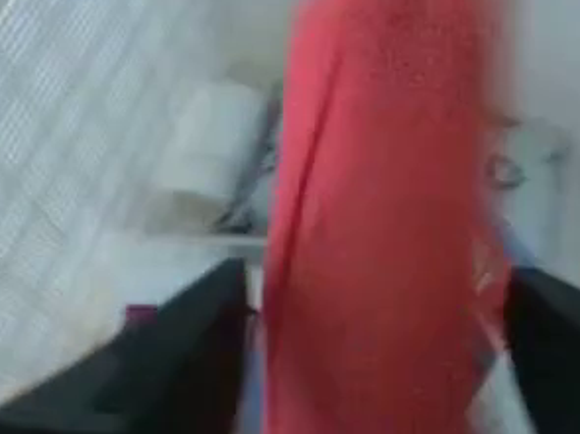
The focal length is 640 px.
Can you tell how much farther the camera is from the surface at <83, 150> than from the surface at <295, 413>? about 7.0 inches
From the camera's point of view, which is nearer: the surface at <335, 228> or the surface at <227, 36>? the surface at <335, 228>
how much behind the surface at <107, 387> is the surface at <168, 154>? about 11.3 inches
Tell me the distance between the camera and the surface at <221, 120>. about 14.8 inches
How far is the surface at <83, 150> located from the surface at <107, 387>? about 9.0 inches
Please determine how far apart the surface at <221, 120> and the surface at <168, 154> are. about 1.7 inches
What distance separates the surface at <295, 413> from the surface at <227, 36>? about 12.3 inches
